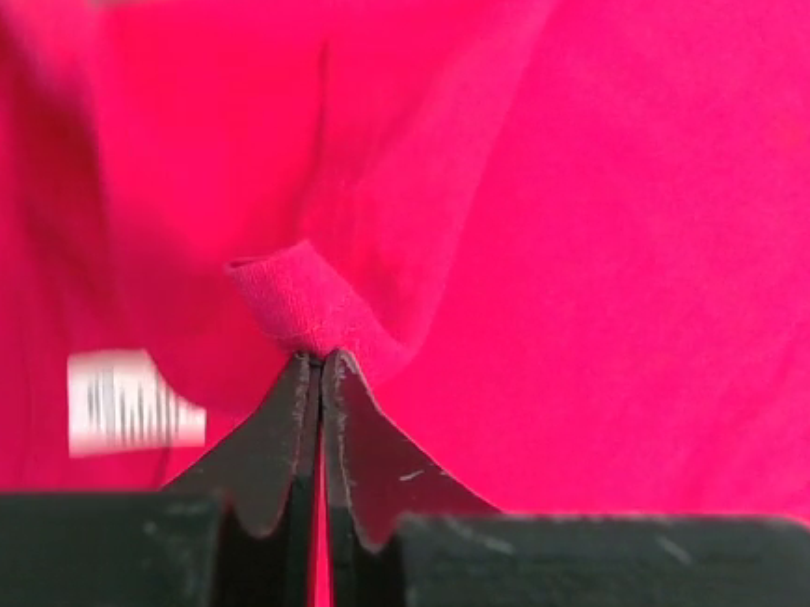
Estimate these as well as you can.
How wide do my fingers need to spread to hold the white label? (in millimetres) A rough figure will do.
Just about 35 mm.
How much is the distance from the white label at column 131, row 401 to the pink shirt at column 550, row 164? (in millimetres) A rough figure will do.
~183 mm
